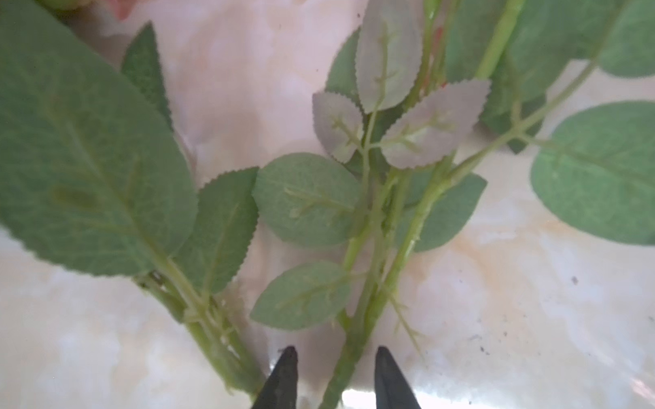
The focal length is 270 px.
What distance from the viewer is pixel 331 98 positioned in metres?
0.100

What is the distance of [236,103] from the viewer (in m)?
0.104

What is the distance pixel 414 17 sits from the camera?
9.5 cm

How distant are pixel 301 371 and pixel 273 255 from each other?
43 mm

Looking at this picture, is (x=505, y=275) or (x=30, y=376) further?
(x=30, y=376)

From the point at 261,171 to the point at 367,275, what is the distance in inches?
2.07

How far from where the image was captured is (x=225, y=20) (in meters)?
0.104

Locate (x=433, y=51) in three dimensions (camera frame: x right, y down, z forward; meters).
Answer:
(0.037, -0.050, 0.095)

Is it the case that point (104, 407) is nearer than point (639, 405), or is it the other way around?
point (639, 405)

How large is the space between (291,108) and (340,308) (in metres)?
0.072

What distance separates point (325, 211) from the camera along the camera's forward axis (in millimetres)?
98

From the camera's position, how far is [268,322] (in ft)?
0.337

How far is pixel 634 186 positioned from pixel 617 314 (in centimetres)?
4.8

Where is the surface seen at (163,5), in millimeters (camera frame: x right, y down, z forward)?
(-62, -71, 106)

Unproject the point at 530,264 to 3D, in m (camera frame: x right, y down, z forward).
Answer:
(0.073, 0.020, 0.095)

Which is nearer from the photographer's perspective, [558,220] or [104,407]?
[558,220]

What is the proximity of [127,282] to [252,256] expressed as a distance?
2.09 inches

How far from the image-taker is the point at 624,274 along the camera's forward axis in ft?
0.302

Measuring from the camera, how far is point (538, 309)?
9.5 centimetres

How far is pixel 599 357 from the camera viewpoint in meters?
0.094

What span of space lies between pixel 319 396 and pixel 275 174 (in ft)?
0.266
